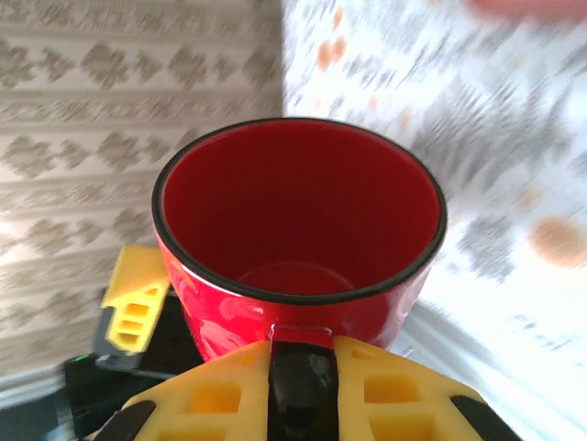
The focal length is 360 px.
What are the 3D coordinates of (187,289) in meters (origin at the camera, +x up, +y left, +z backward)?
(-0.019, 0.029, -0.095)

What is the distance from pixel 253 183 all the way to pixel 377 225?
0.054m

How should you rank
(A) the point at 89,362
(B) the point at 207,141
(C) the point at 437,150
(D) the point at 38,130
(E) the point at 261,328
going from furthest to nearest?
(D) the point at 38,130, (C) the point at 437,150, (A) the point at 89,362, (B) the point at 207,141, (E) the point at 261,328

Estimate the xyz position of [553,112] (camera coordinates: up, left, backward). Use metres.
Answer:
(0.076, -0.181, -0.250)

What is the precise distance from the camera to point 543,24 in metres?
0.247

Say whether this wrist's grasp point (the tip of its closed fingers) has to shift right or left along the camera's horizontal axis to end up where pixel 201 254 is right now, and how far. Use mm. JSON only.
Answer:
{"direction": "left", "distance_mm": 38}

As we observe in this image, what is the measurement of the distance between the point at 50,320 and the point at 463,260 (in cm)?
72.0

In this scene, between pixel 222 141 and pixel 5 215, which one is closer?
pixel 222 141

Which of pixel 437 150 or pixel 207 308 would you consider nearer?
pixel 207 308

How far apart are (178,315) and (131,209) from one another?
0.507 meters

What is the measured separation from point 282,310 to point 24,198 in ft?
2.251

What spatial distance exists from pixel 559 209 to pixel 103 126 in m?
0.651

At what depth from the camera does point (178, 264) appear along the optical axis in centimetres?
9.0

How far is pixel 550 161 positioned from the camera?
0.256 meters

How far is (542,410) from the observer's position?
0.940 ft

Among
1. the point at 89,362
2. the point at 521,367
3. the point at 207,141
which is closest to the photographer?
the point at 207,141

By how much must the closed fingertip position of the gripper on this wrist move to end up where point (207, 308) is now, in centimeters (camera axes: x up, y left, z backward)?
(1.3, 2.4, 0.0)

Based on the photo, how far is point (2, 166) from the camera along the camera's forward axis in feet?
1.867

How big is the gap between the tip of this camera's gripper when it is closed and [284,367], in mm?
20

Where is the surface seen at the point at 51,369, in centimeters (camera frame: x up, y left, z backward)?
(-29.1, 47.6, -68.9)

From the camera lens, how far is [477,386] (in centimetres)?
34.5

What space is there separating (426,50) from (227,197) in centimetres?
29.4

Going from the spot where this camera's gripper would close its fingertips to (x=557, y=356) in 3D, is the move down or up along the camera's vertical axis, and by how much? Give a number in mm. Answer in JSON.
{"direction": "down", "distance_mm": 69}

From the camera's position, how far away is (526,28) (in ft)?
0.846

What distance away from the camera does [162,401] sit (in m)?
0.063

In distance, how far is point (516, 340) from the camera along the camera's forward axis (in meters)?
0.301

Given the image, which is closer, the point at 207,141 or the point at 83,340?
the point at 207,141
